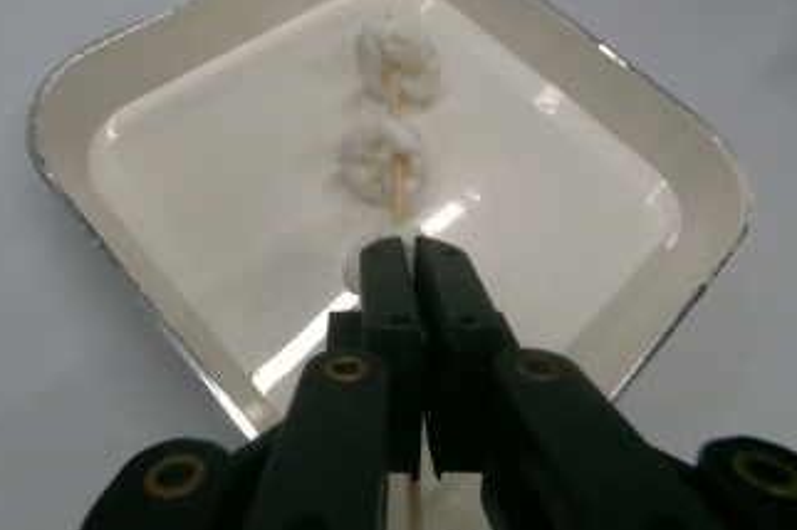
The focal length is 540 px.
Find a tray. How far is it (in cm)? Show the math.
Location: (585, 191)
Edges: (77, 216), (727, 149)
Size in pixels = √((727 - 77)² + (216 - 149)²) = 653 px
Physical size ≈ 17.6 cm
Distance from the camera = focal length · physical size / size in pixels = 540 · 17.6 / 653 = 14.6 cm
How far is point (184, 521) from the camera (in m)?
0.05
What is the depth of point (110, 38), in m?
0.14
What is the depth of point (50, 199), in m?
0.14
